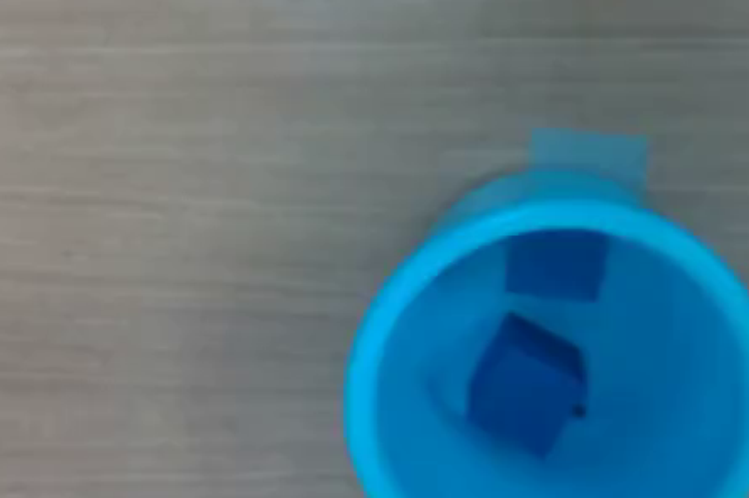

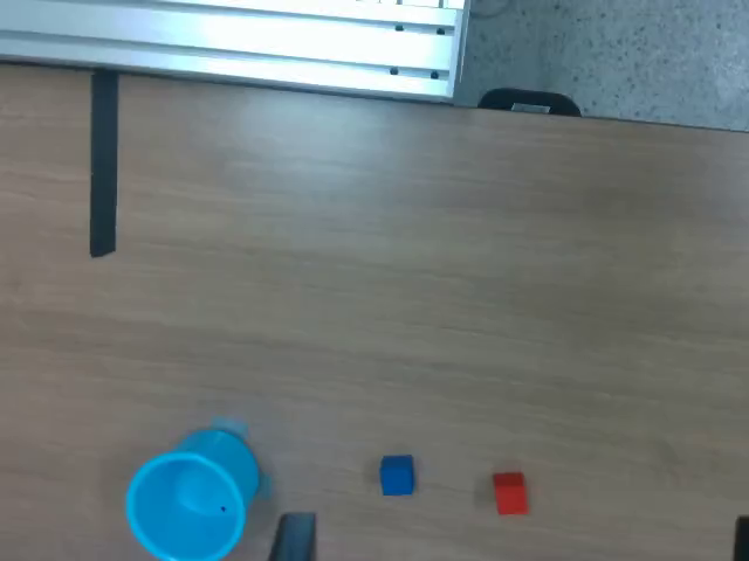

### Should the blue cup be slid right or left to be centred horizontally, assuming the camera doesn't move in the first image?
left

